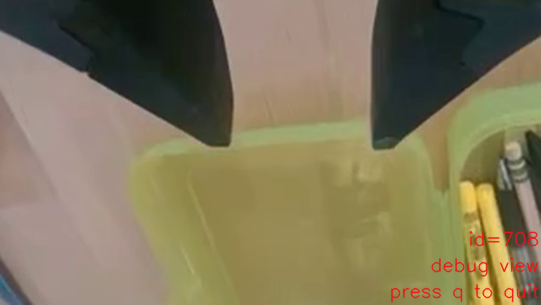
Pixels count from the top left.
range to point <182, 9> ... 3.5 in.
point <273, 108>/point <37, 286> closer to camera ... Point <273, 108>.
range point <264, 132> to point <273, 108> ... 0.5 in.
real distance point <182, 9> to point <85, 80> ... 7.1 in.
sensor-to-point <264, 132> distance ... 10.0 in.
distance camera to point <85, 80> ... 10.1 in.
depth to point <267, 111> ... 10.1 in.
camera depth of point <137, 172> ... 10.5 in.
